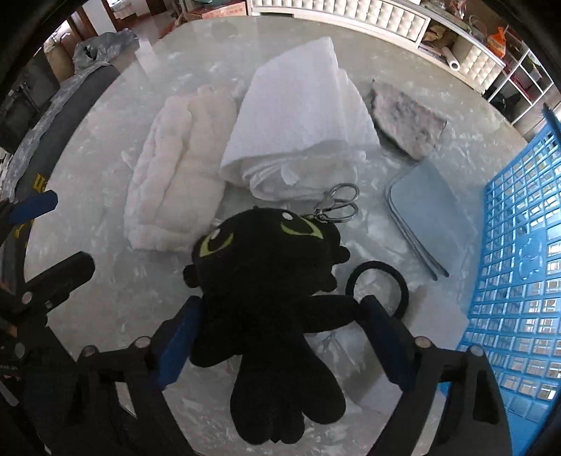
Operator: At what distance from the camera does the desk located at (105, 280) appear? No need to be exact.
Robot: About 5 centimeters
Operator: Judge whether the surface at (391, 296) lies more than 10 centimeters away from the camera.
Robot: No
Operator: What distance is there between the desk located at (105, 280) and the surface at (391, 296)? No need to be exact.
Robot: About 8 centimeters
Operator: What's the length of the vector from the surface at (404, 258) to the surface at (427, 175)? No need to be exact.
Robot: About 3 centimeters
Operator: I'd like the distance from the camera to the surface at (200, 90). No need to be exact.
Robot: About 6 centimeters
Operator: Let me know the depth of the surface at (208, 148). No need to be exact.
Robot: About 6 centimeters
